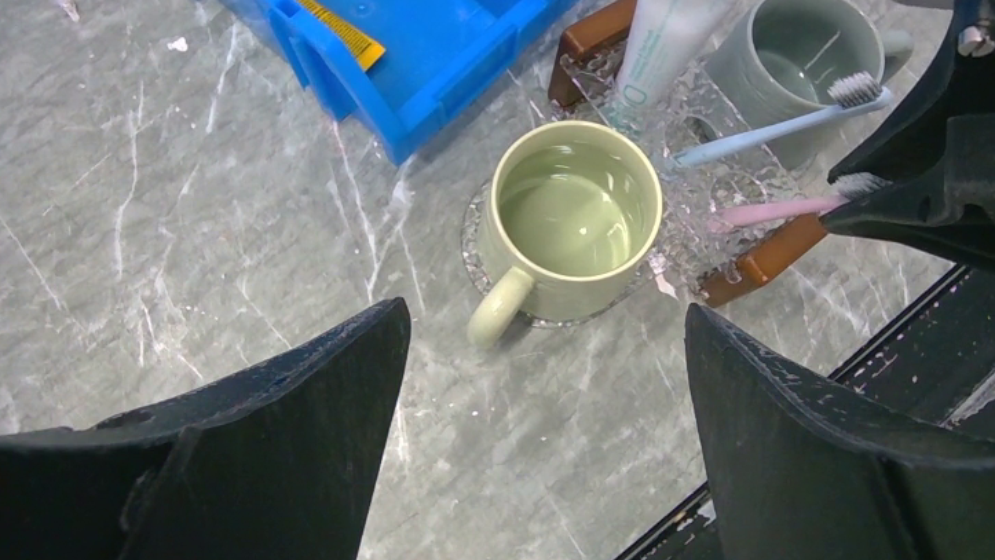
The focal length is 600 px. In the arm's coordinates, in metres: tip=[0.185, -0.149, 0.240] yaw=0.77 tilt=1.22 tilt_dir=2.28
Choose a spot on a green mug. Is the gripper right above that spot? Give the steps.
Green mug: pixel (573, 215)
Spot straight below the gripper: (498, 392)
Offset right in the picture ≈ 0.043 m
Offset up in the picture ≈ 0.116 m
Picture right, in the arm's axes = (cos(yaw), sin(yaw)) = (cos(0.77), sin(0.77)) = (0.718, 0.696)
Picture up, in the arm's axes = (-sin(yaw), cos(yaw)) = (-0.696, 0.718)
Move = offset right × picture right + offset up × picture up = 0.043 × (0.718, 0.696) + 0.116 × (-0.696, 0.718) = (-0.050, 0.113) m
Goal = tip + move = (0.185, -0.149) + (-0.050, 0.113) = (0.135, -0.036) m
Length of the move = √((-0.050)² + 0.113²) = 0.124 m
Lined up (within 0.02 m)? 0.124 ≥ 0.02, so no
